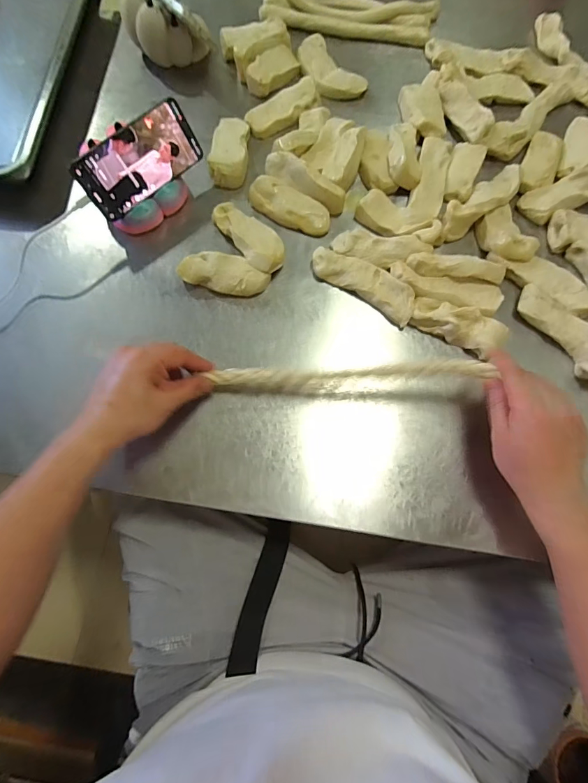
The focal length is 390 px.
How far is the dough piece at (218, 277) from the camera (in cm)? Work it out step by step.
Opposite edges: (178, 265), (269, 283)
Physical size across the line of sight ≈ 12.2 cm
Apparent size = √((269 − 178)² + (283 − 265)²) = 93 px
Depth = focal length × physical size ÷ apparent size = 390 × 12.2 ÷ 93 = 51.2 cm
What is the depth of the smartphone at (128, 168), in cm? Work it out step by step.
Opposite edges: (85, 193), (186, 119)
Physical size across the line of sight ≈ 16.4 cm
Apparent size = √((186 − 85)² + (193 − 119)²) = 125 px
Depth = focal length × physical size ÷ apparent size = 390 × 16.4 ÷ 125 = 51.2 cm
